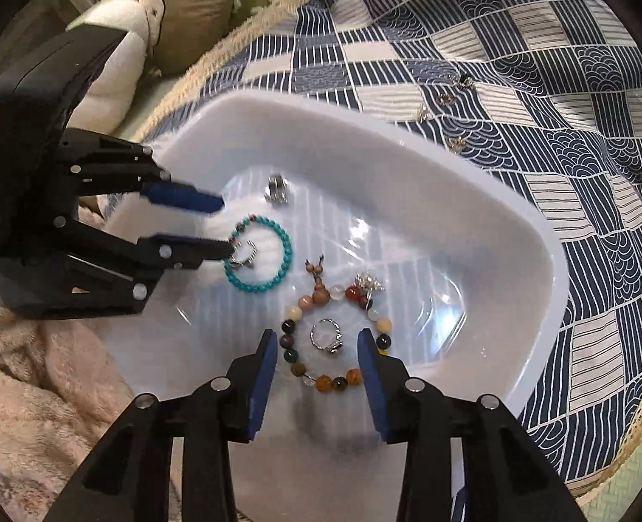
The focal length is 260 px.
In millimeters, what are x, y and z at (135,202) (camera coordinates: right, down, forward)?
(-149, -48, 169)

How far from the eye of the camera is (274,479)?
135 millimetres

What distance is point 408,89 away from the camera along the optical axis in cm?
23.5

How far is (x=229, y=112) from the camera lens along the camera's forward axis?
18.3cm

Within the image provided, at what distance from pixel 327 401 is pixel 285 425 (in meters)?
0.034

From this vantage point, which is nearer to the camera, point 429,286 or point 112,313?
point 112,313

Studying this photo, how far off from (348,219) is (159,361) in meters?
0.195

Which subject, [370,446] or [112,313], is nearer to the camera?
[112,313]

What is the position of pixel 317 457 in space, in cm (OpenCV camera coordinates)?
(-0.2, 12.9, 13.8)

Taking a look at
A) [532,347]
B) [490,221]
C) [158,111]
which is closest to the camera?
[532,347]

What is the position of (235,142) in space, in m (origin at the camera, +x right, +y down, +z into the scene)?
(-0.075, -0.104, 0.205)

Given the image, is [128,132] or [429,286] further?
[128,132]

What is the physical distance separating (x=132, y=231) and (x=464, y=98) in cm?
35.9

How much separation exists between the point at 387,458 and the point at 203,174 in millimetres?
261

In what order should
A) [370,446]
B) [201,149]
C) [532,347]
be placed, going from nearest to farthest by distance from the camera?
[532,347]
[370,446]
[201,149]

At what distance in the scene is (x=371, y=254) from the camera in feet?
0.583

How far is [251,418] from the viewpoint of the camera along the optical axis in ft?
0.194

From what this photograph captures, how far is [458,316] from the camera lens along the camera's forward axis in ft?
0.502

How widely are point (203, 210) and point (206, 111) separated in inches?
3.50

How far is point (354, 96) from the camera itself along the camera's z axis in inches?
9.47

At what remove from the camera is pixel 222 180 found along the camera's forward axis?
21.9 centimetres

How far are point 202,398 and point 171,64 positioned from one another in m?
0.563

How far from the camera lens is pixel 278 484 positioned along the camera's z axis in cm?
13.3
